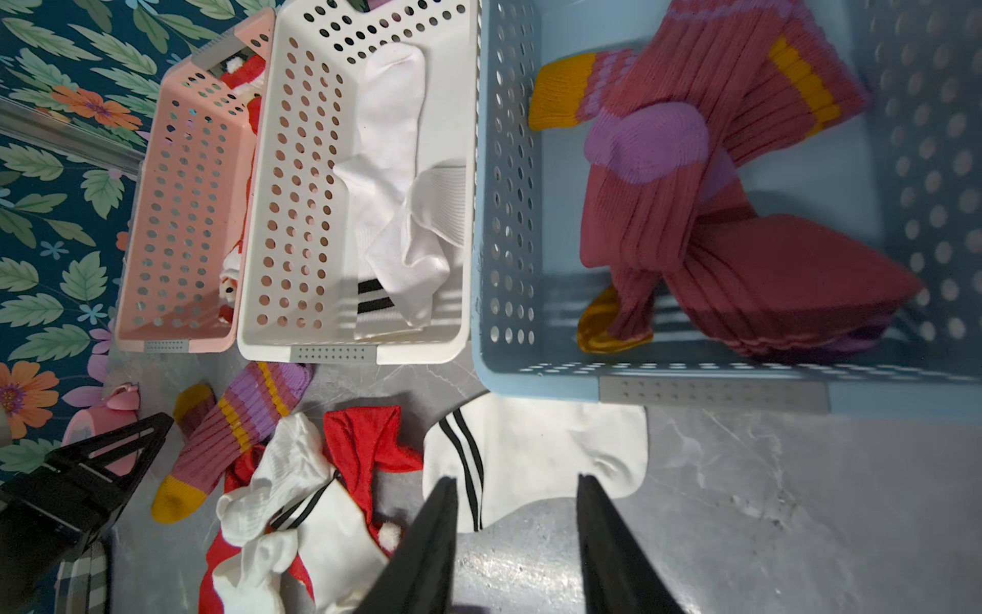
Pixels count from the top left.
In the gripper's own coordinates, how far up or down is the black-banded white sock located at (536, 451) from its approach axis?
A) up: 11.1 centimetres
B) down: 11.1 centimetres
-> B
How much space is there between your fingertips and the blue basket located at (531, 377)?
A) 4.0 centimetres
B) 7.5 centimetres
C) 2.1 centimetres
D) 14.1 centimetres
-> B
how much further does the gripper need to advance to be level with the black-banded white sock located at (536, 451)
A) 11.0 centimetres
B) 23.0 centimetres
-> A
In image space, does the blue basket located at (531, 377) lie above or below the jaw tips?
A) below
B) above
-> B
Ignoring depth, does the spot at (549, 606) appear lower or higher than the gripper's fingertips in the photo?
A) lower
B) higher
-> A
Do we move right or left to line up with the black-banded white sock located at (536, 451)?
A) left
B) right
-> B
